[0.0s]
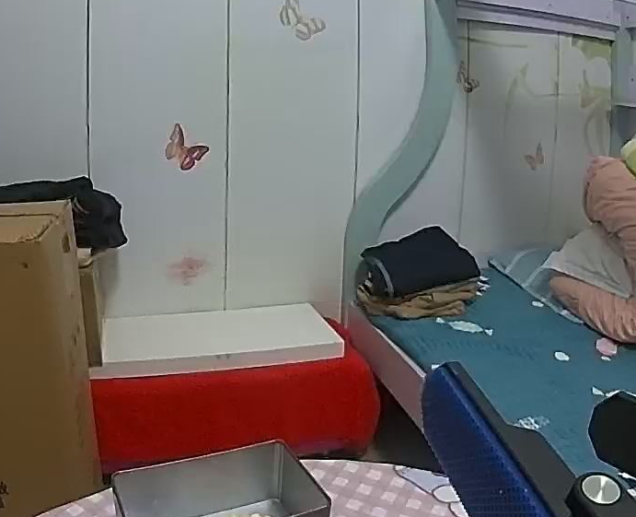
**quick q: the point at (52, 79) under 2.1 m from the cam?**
yep

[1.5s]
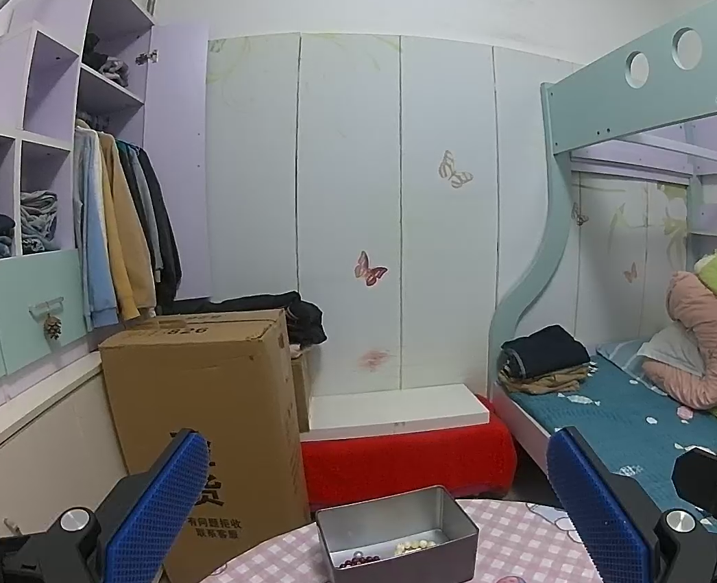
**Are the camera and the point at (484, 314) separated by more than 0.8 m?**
yep

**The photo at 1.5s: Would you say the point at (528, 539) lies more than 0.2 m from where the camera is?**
yep

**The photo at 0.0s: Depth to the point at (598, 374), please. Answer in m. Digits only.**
1.29

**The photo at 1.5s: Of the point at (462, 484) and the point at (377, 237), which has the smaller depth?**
point at (462, 484)

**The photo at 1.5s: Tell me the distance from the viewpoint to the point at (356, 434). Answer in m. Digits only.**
1.41

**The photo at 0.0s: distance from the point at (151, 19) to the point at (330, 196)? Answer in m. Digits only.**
0.76

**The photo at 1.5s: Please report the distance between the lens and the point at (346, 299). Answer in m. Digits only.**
1.68

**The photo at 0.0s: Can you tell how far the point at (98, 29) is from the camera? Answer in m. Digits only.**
1.42

